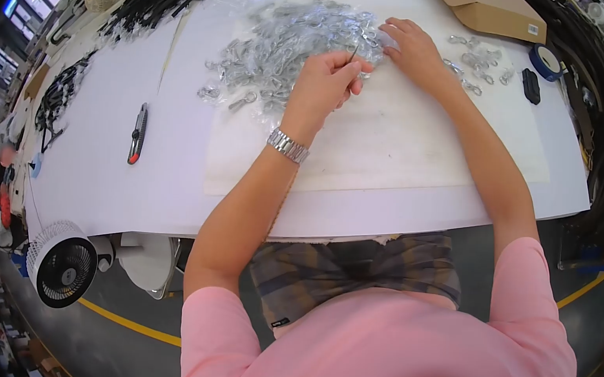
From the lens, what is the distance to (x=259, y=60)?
1.392 feet

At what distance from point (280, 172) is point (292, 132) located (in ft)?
0.176

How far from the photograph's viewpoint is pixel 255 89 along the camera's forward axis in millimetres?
431

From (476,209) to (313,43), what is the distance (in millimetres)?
408

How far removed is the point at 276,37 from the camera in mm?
399

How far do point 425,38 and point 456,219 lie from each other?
0.344 m

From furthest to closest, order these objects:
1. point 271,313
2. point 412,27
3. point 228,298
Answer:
point 271,313, point 412,27, point 228,298

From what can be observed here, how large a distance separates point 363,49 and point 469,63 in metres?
0.261

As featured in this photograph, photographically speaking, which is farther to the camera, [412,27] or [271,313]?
[271,313]

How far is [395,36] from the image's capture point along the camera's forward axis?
355 millimetres

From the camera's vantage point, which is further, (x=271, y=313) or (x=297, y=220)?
(x=271, y=313)

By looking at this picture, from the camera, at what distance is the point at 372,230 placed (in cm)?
36.1

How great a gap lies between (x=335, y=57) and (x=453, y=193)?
11.07 inches

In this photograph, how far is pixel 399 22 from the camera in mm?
365

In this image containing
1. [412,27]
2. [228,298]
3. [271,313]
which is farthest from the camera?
[271,313]

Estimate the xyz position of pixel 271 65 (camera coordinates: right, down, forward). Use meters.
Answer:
(-0.063, -0.232, 0.411)

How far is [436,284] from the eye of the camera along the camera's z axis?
0.428 meters

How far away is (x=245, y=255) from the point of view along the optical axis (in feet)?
1.059

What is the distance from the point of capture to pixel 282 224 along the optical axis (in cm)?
38.8

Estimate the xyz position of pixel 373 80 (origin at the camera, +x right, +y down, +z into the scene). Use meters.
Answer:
(0.130, -0.203, 0.403)

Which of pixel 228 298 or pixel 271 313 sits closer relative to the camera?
pixel 228 298

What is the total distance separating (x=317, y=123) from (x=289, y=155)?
0.179 ft

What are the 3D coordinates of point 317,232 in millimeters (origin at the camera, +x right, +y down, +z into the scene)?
(24, 69, 378)
